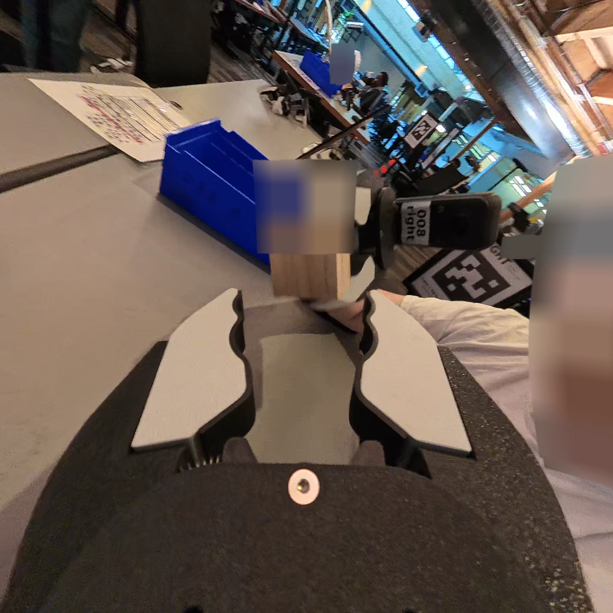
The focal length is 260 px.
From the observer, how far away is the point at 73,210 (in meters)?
0.347

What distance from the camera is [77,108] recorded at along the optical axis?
45.5cm

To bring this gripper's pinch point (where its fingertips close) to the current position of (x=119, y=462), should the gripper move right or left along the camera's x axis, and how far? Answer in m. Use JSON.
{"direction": "left", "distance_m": 0.040}

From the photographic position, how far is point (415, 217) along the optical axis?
238mm

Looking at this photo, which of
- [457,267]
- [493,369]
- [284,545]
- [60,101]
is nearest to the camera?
[284,545]

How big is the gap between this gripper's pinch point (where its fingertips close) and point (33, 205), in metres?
0.398

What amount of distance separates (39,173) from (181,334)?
0.448 meters

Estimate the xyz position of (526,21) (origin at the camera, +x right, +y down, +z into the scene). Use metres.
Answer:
(3.491, -4.517, 4.072)

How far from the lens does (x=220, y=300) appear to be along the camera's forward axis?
0.370 ft

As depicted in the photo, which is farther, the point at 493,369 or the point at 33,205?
the point at 493,369

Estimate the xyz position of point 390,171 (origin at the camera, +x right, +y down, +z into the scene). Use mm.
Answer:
(1013, -1634, 3108)

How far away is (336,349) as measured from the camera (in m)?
0.519

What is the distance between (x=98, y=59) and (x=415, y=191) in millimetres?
2563

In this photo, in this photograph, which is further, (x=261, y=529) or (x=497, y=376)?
(x=497, y=376)

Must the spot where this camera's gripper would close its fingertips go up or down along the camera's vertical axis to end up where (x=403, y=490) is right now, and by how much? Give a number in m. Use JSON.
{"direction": "down", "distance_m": 0.043}

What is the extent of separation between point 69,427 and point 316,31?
7232mm

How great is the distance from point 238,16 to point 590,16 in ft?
16.793

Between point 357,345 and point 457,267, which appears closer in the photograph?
point 357,345

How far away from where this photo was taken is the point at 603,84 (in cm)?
416.5

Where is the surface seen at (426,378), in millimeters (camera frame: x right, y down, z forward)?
(36, 22, 78)

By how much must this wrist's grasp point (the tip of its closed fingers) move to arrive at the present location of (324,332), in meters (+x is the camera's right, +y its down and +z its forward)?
(0.037, 0.061, 0.381)

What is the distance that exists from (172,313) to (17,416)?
0.558 feet

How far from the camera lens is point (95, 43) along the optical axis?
6.394 ft

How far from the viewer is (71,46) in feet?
3.236

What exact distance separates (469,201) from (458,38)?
6780 millimetres

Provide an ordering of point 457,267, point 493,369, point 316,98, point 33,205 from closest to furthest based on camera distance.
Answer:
1. point 33,205
2. point 493,369
3. point 457,267
4. point 316,98

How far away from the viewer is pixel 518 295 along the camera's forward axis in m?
0.707
